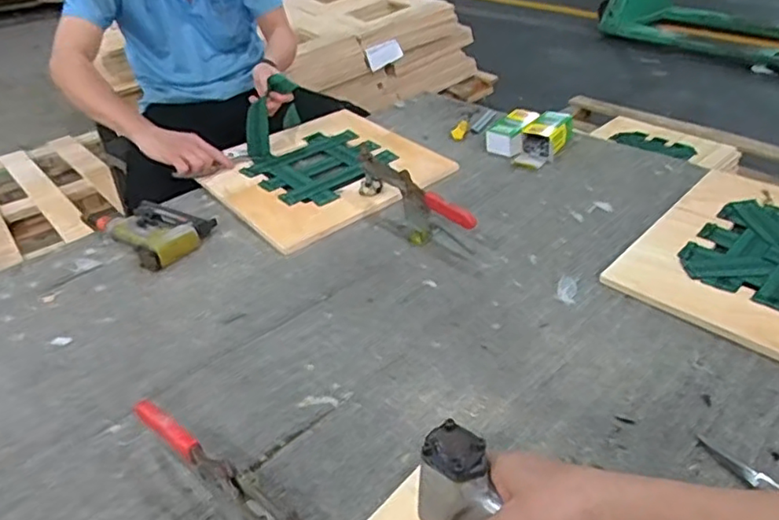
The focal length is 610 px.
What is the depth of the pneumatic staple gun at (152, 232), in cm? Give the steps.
Edges: (87, 218), (198, 247)
Actual span ≈ 20.3 cm
Span in pixels = sqrt((198 - 87)^2 + (247 - 218)^2) = 115 px
Distance from the camera = focal length * actual span / span in pixels = 610 * 20.3 / 115 = 107.7 cm
